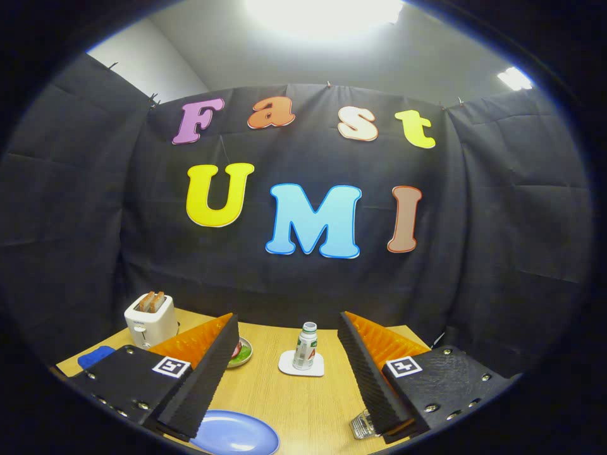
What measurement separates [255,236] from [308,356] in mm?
527

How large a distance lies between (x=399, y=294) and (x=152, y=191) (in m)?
1.245

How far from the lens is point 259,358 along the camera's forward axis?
1.739 feet

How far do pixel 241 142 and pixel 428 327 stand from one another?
1.274 metres

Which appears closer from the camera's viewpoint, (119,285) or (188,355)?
(188,355)

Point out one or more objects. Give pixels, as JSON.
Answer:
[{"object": "blue plate", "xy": [235, 434]}]

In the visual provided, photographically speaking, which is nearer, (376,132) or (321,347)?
(321,347)

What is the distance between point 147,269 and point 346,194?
3.298ft

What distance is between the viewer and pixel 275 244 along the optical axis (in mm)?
770

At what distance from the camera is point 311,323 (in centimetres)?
49.3

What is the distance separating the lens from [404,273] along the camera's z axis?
0.755 meters

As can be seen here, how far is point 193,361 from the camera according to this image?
68 millimetres

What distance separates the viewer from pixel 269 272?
2.542ft

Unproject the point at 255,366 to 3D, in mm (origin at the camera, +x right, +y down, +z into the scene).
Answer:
(-140, 485, 484)

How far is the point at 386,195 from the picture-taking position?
0.763 m

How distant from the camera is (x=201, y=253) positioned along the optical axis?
0.785 metres

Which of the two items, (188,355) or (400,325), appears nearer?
(188,355)

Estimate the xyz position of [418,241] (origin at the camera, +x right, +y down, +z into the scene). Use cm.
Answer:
(47.3, 5.9, 75.4)
